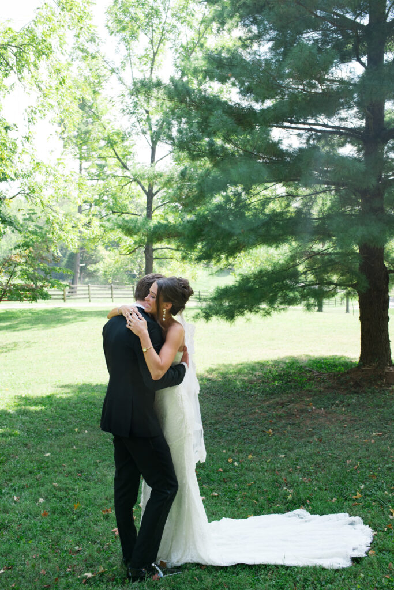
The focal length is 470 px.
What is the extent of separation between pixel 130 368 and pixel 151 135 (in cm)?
649

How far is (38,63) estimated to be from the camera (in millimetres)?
13062

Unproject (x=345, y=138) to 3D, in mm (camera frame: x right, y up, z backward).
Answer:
(2534, 2677, -7969)

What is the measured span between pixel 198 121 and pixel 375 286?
13.4 ft

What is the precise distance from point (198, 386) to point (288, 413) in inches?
164

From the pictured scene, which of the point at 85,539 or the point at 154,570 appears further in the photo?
the point at 85,539

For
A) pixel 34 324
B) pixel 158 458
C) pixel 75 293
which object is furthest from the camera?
pixel 75 293

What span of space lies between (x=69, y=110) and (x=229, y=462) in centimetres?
1294

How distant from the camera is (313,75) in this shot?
614cm

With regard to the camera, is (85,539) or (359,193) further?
(359,193)

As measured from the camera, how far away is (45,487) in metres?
4.87

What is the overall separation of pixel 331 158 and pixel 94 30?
49.9 feet

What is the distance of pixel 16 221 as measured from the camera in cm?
1275

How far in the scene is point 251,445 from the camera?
618 cm

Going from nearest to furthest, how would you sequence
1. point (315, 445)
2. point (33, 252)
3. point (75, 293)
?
1. point (315, 445)
2. point (33, 252)
3. point (75, 293)

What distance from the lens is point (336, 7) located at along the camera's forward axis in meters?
6.76

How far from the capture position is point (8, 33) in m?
12.1

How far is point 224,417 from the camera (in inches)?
295

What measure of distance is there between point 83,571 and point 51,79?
13.7m

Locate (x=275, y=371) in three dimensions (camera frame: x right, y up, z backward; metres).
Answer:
(1.75, -1.72, -10.40)

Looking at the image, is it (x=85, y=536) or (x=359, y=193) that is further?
(x=359, y=193)

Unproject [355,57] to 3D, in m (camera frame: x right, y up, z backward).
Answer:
(2.47, 3.71, -7.26)

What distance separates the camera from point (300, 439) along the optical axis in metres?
6.25
